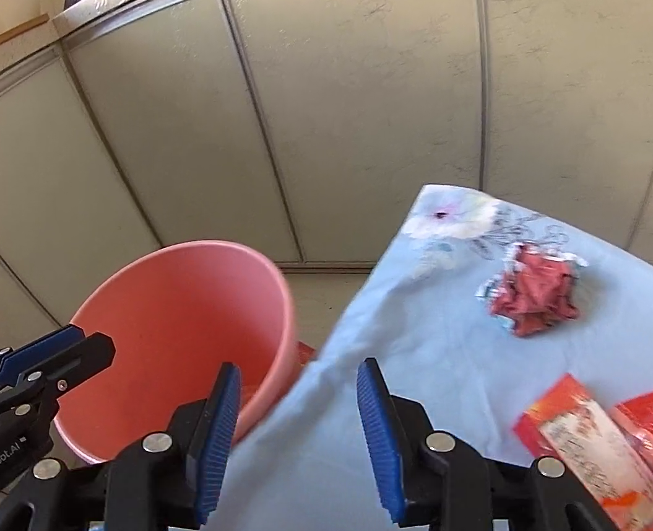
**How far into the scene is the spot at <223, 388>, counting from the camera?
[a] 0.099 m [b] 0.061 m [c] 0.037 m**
[a]

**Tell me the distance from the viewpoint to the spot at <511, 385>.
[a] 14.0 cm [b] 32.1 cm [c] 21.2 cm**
[c]

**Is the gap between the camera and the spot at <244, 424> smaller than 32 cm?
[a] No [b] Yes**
[b]

